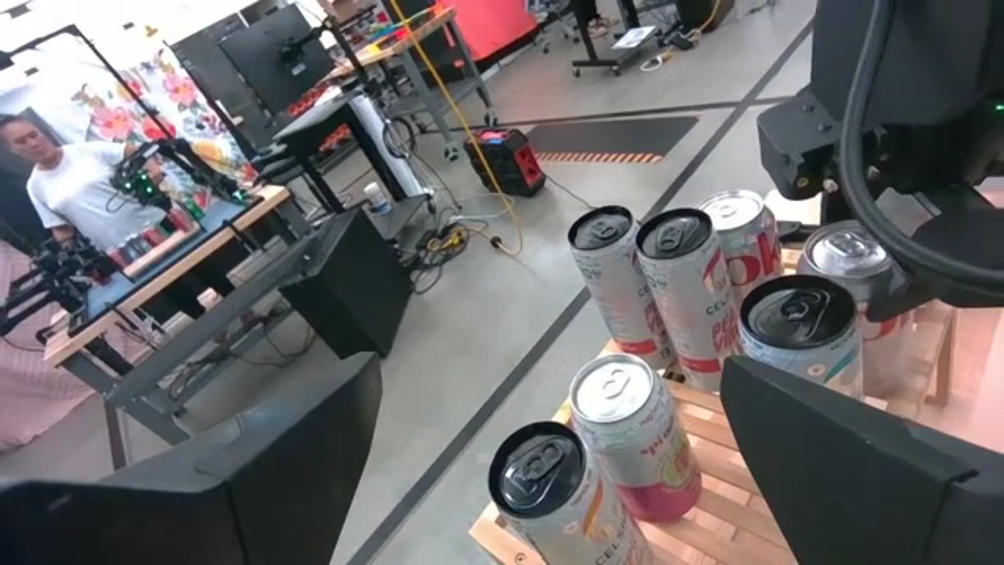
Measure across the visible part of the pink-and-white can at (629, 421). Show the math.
Actual span ≈ 12.4 cm
Opposite edges: (591, 363), (687, 508)
Span in the image = √((687 − 591)² + (508 − 363)²) = 174 px
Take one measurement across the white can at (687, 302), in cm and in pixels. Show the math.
Actual span ≈ 5.1 cm
Opposite edges: (661, 312), (730, 286)
Span in the image = √((730 − 661)² + (312 − 286)²) = 74 px
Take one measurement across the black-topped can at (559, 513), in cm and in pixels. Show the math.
Actual span ≈ 5.3 cm
Opposite edges: (524, 538), (610, 479)
Span in the image = √((610 − 524)² + (538 − 479)²) = 104 px
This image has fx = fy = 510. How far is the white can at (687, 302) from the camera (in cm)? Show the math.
Distance from the camera = focal length × actual span / span in the image = 510 × 5.1 / 74 = 35.1 cm
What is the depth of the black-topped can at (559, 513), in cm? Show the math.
Distance from the camera = focal length × actual span / span in the image = 510 × 5.3 / 104 = 26.0 cm
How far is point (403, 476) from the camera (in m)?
1.903
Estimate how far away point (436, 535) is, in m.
1.641
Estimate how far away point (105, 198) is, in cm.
244.5
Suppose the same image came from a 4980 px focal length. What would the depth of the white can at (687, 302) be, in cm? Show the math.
Distance from the camera = focal length × actual span / span in the image = 4980 × 5.1 / 74 = 343.2 cm
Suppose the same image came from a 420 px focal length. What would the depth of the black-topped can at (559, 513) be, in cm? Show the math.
Distance from the camera = focal length × actual span / span in the image = 420 × 5.3 / 104 = 21.4 cm
